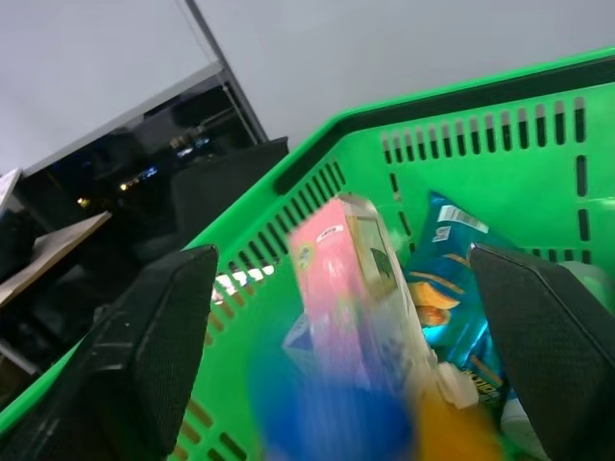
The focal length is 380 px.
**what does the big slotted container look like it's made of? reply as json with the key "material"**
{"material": "plastic"}

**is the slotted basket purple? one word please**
green

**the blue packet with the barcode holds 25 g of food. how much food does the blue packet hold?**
the blue packet holds 25 g of food.

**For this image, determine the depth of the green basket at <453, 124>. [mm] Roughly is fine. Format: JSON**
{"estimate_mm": 319}

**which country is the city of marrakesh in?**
it's in morocco

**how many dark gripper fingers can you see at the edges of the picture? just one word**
two

